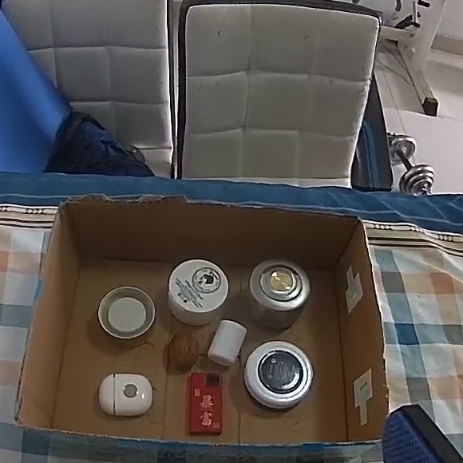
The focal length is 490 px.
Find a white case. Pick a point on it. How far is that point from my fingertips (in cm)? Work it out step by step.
Where the fingertips would meet: at (177, 392), depth ≈ 13.1 cm
White case: at (125, 392), depth ≈ 49.9 cm
Ahead = object depth - fingertip depth = 49.9 - 13.1 = 36.8 cm
Right of the fingertips ≈ -5.4 cm
Down from the fingertips ≈ 9.9 cm
Distance = √(ahead² + right² + down²) = √(36.8² + (-5.4)² + 9.9²) = 38.5 cm
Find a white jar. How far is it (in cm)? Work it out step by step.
Position in the image: (197, 288)
Edge pixels: (198, 259), (198, 325)
Apparent size = 325 - 259 = 66 px
True size ≈ 7.5 cm
Distance = focal length × true size / apparent size = 490 × 7.5 / 66 = 55.7 cm
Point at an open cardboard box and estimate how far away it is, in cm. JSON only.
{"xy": [361, 362], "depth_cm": 48.5}
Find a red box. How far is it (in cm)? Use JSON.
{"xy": [205, 402], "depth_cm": 51.1}
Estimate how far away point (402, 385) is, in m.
0.53
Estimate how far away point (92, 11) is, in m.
0.92
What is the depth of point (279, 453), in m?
0.43
